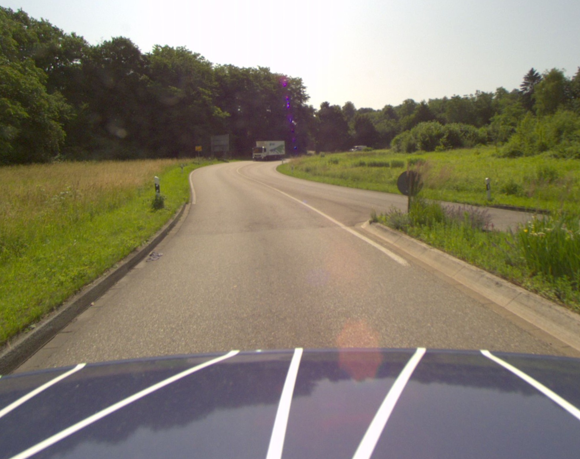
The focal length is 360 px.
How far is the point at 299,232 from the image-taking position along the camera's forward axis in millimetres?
8804

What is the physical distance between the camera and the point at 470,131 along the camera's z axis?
47.9m

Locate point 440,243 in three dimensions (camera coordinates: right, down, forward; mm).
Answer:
(2519, 218, 6132)

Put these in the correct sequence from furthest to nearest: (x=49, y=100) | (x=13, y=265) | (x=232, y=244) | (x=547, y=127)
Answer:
(x=49, y=100) → (x=547, y=127) → (x=232, y=244) → (x=13, y=265)

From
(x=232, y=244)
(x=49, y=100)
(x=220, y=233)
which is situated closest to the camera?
(x=232, y=244)

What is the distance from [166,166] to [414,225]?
30706mm

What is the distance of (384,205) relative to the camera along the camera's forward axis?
1409 cm

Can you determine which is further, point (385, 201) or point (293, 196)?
point (293, 196)

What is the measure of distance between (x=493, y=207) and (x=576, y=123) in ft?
71.0

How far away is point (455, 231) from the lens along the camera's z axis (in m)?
6.65

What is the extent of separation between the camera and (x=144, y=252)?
6.84 metres

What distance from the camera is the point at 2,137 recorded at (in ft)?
107

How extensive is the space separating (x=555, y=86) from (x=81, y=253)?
297 ft

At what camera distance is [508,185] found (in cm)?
1484

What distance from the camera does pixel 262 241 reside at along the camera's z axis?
8.01 meters

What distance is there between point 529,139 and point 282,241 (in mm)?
28527

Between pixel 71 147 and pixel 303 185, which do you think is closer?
pixel 303 185

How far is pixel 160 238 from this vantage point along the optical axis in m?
8.01

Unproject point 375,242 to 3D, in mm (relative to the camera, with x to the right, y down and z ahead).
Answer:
(1757, 233, 7551)

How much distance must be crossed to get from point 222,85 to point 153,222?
74.6 metres

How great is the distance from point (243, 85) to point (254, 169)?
127 feet

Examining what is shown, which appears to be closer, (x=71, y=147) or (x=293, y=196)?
(x=293, y=196)

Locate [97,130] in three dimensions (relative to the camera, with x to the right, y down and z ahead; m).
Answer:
(-33.47, -17.19, 61.73)
